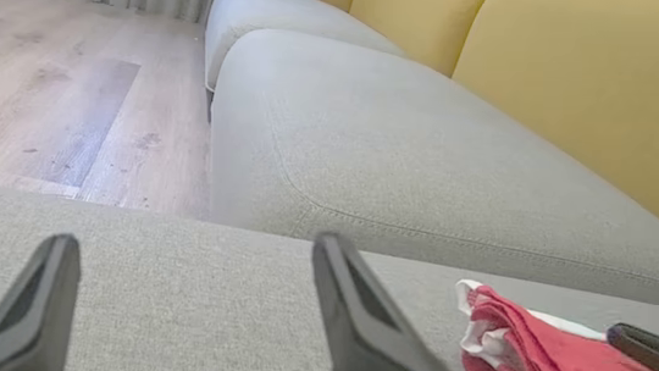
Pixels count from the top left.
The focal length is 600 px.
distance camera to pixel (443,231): 0.7 metres.
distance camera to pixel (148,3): 3.4 metres.
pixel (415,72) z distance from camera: 1.4 metres.
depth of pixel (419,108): 1.0 metres.
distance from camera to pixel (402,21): 2.1 metres.
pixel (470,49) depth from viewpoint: 1.7 metres.
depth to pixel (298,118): 0.8 metres.
